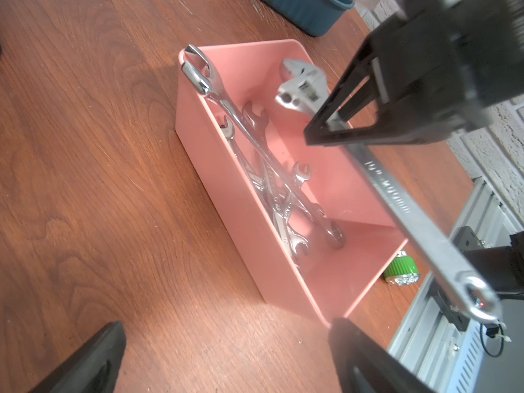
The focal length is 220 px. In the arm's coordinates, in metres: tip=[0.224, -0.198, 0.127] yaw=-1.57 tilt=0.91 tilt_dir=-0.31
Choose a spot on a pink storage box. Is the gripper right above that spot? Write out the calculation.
Pink storage box: pixel (252, 84)
Going straight down, the gripper lands at: (182, 307)
Error right in the picture ~ 0.061 m
Error up in the picture ~ 0.236 m
Picture right, in the arm's axes = (cos(yaw), sin(yaw)) = (cos(-1.57), sin(-1.57)) = (0.001, -1.000)
Picture up, in the arm's axes = (-sin(yaw), cos(yaw)) = (1.000, 0.001)
Move = error right * picture right + error up * picture up = 0.061 * (0.001, -1.000) + 0.236 * (1.000, 0.001) = (0.236, -0.061) m
Target = tip + move = (0.224, -0.198) + (0.236, -0.061) = (0.460, -0.259) m
Distance to move = sqrt(0.236**2 + (-0.061)**2) = 0.244 m
Lined up (within 0.02 m)? 0.244 >= 0.02, so no
